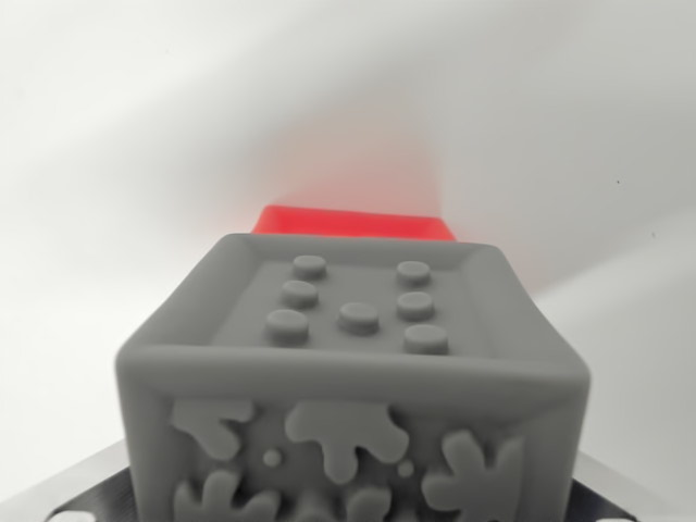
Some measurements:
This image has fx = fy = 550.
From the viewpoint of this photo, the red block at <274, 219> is 0.157 m away.
